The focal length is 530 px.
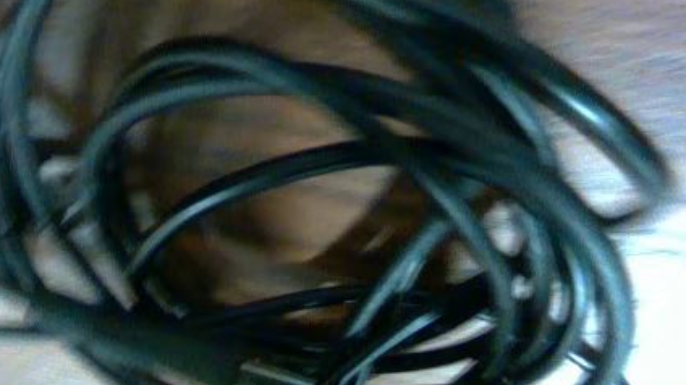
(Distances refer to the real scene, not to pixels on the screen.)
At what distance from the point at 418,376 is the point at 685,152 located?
6.1 centimetres

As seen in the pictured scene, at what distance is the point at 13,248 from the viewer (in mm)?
100

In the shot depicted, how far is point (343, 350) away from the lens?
101 millimetres

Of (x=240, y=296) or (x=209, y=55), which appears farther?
(x=240, y=296)

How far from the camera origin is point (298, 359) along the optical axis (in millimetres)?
106

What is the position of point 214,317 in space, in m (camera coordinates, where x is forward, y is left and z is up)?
(0.105, 0.027, -0.026)

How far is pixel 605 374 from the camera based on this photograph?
0.332 ft

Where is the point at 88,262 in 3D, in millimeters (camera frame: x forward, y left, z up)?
(104, 54, -15)

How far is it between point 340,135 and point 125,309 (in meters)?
0.06

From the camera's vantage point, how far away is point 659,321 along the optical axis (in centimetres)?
10.3

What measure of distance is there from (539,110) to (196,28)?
0.06m

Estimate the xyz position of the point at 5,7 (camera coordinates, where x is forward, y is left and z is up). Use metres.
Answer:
(0.086, 0.059, 0.033)

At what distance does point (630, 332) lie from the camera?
0.321ft

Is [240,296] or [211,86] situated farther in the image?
[240,296]

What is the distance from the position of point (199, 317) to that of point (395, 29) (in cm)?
6.7

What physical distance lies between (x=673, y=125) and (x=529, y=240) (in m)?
0.03

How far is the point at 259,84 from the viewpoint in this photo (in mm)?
82

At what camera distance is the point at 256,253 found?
102mm

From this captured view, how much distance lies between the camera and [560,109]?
8.4 centimetres

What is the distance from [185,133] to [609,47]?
0.225ft

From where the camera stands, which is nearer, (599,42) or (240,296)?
(599,42)
